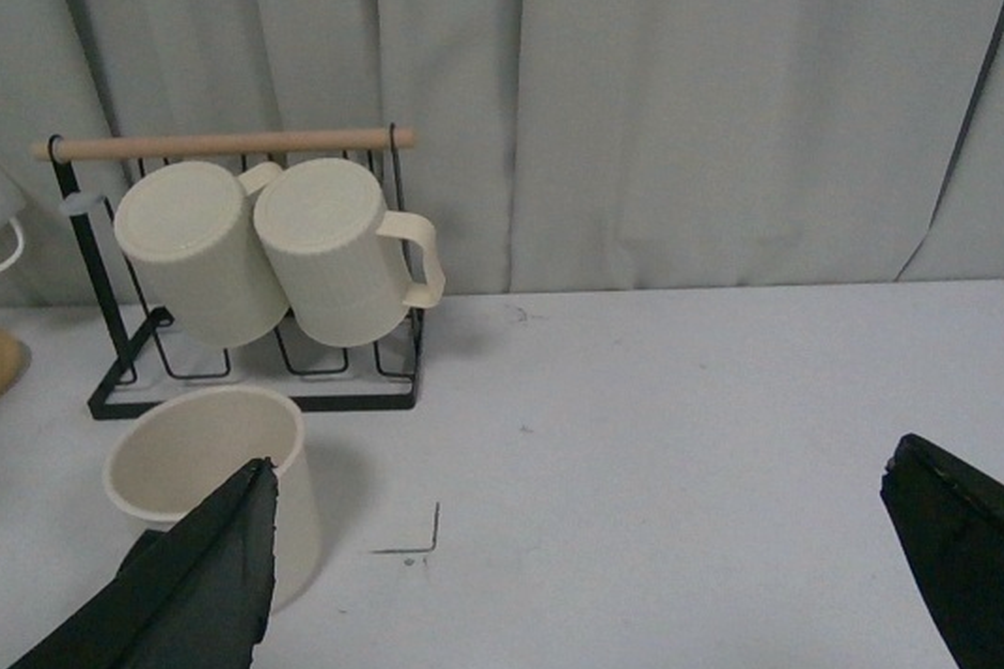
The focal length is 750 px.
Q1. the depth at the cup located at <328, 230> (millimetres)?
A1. 420 millimetres

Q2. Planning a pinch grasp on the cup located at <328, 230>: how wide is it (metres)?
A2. 0.088 metres

